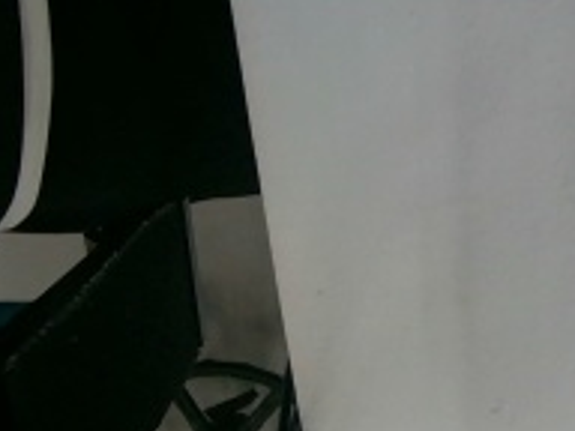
depth reading for the point at (468, 43) (centimeters): 27.3
direct distance the point at (492, 378)–the point at (247, 145) (centimeters): 22.3
the point at (492, 378) depth (from camera) (centimeters): 31.6
the point at (247, 145) or the point at (199, 417) farther away: point at (199, 417)
the point at (169, 160) depth beyond the point at (516, 178) (centimeters): 15.2
